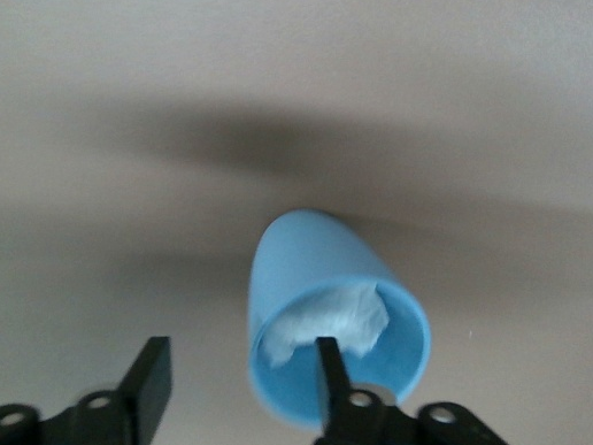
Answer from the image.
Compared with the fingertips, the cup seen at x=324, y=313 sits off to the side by 3.8cm right.
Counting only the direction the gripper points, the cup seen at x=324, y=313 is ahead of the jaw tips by 6.3cm.
